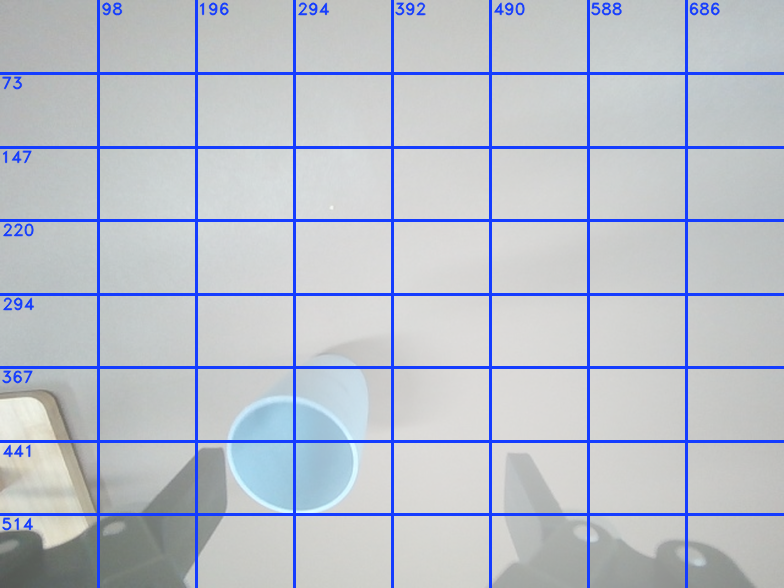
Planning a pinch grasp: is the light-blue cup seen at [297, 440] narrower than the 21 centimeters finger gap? yes
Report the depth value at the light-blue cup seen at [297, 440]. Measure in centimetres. 35.1
